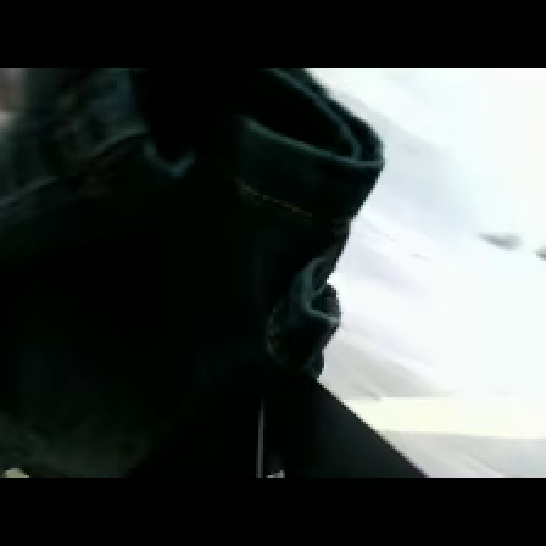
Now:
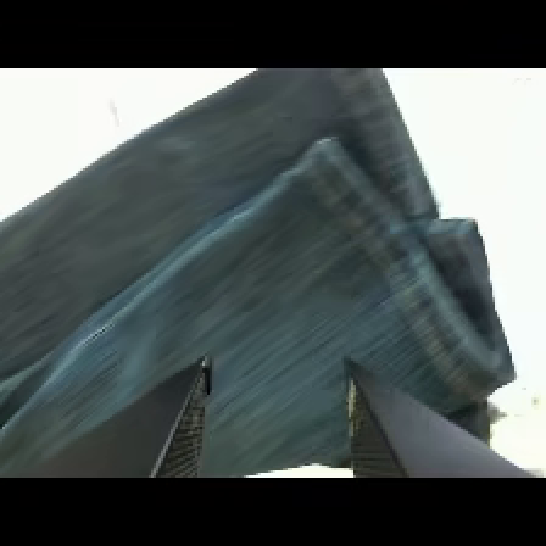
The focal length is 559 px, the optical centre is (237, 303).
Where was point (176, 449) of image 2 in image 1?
on the gripper
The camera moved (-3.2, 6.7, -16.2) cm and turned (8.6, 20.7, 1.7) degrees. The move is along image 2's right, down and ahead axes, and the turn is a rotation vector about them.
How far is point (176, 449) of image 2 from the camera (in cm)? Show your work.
In image 1: it moves with the camera, so can't triangulate
Depth ~ 13.2 cm
